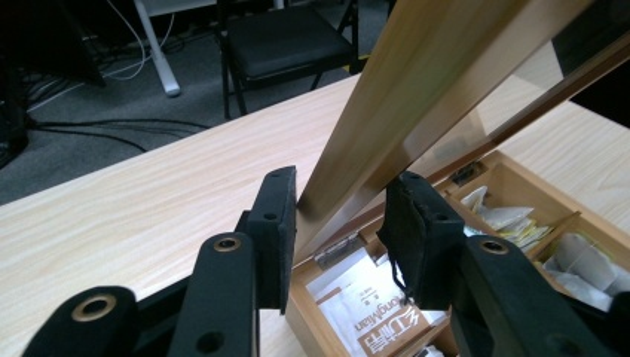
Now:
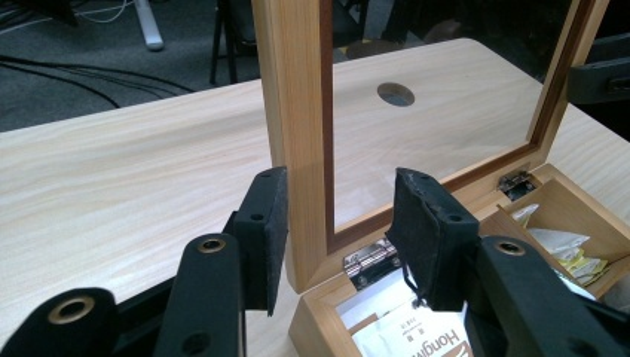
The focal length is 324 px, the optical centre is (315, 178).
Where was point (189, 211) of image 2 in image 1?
[201, 230]
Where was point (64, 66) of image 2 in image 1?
[98, 122]
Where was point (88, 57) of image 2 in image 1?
[117, 111]
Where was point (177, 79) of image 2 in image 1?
[195, 119]
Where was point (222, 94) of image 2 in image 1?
[227, 128]
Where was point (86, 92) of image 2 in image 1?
[118, 143]
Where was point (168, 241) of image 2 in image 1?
[186, 255]
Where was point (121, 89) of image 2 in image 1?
[147, 136]
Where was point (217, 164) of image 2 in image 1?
[222, 189]
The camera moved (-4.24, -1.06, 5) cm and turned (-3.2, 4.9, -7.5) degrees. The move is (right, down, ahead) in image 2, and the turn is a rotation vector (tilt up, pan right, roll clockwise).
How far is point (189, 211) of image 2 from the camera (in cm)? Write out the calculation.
Match in image 1: (201, 230)
Lens distortion: small
Without the rotation = (201, 230) rotated by (3.2, -4.9, 7.5) degrees = (165, 196)
Disparity in x = 165 - 189 = -24 px
Pixels from centre = 165 - 315 = -150 px
Depth = (focal length · move right - pixels from centre · move ahead) / disparity = (324 · (-4.24) - (-150) · 5) / (-24) = (-1373.76 - (-750)) / (-24) = -623.76 / (-24) = 26.0 cm
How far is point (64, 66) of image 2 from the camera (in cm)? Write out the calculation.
Match in image 1: (98, 122)
Lens distortion: small
Without the rotation = (98, 122) rotated by (3.2, -4.9, 7.5) degrees = (63, 67)
Disparity in x = 63 - 64 = -1 px, too small to triangulate
Depth ≈ 128.6 cm
